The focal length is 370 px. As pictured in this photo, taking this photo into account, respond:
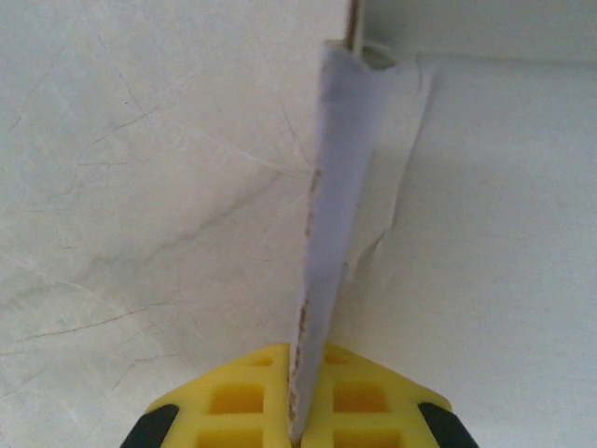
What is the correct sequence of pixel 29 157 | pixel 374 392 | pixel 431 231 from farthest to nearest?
pixel 431 231, pixel 29 157, pixel 374 392

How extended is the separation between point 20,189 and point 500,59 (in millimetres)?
161

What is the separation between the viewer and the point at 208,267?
0.113m

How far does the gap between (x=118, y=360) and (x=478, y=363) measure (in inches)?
4.75

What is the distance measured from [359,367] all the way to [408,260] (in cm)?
5.8

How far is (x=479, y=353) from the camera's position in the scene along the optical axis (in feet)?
0.426

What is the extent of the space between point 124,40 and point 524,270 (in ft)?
0.506

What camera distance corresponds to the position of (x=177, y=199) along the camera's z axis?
0.366 feet

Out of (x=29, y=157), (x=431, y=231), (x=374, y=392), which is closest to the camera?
(x=374, y=392)

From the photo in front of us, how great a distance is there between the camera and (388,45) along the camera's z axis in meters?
0.123

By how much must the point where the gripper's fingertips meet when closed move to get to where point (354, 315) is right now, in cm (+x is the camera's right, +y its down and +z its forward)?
(2.0, -0.5, 2.9)

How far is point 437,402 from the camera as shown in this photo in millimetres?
63

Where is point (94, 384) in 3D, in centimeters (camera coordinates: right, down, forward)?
(-5.9, 4.7, 10.7)

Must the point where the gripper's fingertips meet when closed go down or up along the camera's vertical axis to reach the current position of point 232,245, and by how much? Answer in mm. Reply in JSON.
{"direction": "up", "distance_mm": 29}

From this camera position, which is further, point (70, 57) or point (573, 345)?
point (573, 345)

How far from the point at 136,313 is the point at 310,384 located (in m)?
0.064

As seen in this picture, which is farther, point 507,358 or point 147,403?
point 507,358

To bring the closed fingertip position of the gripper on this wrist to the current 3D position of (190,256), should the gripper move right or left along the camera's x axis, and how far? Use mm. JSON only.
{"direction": "left", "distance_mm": 32}

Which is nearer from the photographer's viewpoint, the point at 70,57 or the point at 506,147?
the point at 70,57

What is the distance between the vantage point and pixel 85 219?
0.107 metres

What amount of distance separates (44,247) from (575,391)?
186 mm

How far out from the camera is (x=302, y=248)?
0.387 ft

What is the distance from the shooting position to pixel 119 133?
10.9 centimetres

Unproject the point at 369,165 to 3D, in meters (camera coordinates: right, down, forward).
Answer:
(0.025, -0.020, 0.121)

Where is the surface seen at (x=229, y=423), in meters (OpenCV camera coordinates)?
(-0.010, 0.032, 0.058)

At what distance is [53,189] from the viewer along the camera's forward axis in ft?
0.347

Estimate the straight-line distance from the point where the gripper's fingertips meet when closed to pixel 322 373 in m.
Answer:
0.021
